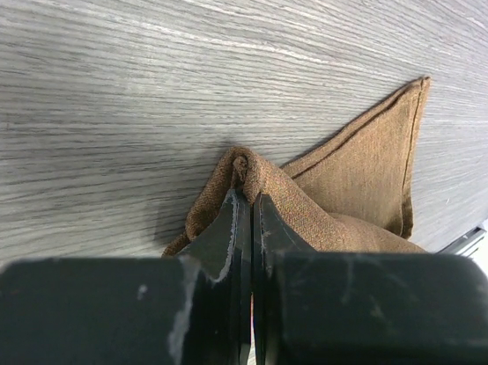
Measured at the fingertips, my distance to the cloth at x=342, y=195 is 9.7 centimeters.
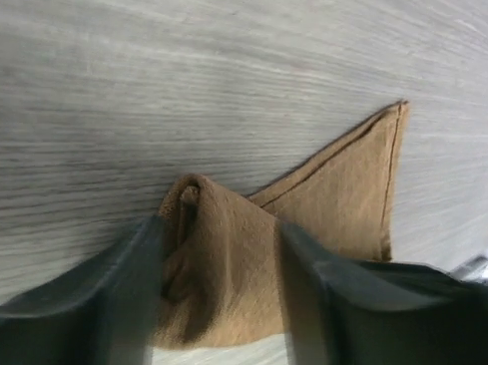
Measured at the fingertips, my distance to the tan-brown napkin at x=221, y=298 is 2.8 centimeters.
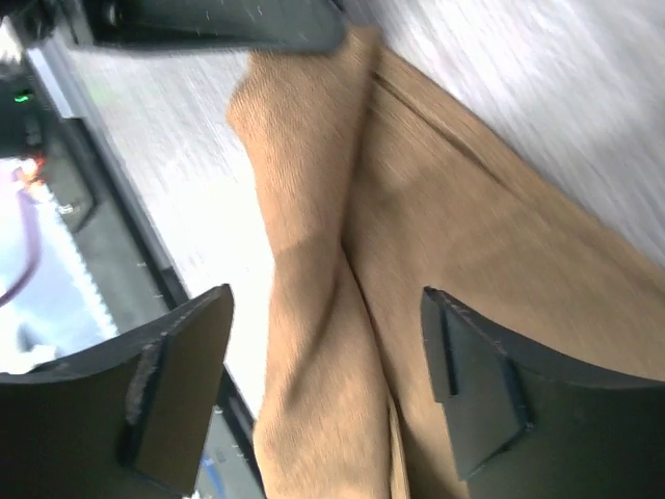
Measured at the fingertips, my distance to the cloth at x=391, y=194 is 5.1 centimeters.
